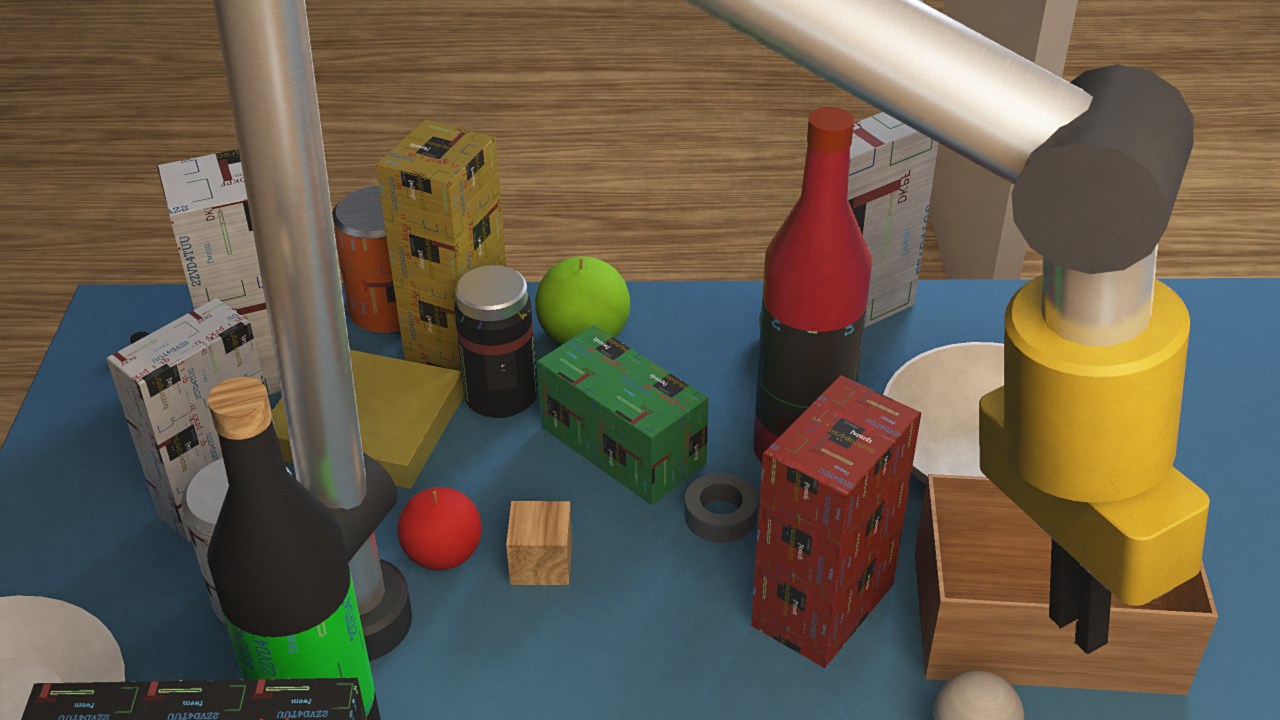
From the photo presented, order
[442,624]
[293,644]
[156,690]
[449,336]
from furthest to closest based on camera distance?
[449,336] > [442,624] > [293,644] > [156,690]

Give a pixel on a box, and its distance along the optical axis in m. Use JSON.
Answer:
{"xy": [438, 230], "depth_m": 1.117}

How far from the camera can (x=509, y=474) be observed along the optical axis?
113.2 cm

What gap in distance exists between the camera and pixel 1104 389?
0.572 meters

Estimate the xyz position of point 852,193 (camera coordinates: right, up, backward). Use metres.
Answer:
(0.168, 0.132, -1.150)

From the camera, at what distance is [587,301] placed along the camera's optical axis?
1.193 meters

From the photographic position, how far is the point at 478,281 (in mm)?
1125

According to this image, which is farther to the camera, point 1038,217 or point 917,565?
point 917,565

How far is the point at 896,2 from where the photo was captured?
0.543 m

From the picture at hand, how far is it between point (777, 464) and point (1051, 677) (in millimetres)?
250

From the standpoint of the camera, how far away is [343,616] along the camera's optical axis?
84.9 centimetres

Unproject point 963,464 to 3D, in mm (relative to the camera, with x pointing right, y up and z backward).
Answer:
(252, -81, -1131)

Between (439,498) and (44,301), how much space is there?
1.717m

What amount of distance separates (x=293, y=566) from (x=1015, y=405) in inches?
16.11

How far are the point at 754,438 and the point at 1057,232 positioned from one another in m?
0.618

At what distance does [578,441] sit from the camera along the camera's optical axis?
3.733 ft

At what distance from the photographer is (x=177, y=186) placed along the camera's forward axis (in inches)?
43.07

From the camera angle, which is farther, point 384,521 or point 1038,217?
point 384,521
